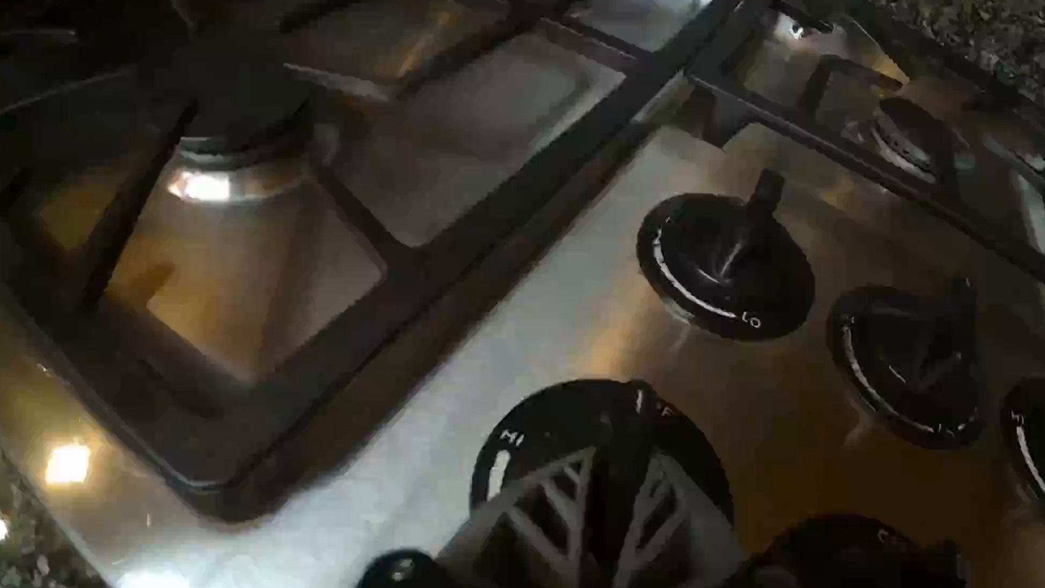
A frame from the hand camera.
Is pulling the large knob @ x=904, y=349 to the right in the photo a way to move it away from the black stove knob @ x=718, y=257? Yes
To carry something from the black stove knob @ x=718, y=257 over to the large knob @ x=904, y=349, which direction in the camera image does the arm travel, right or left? Right
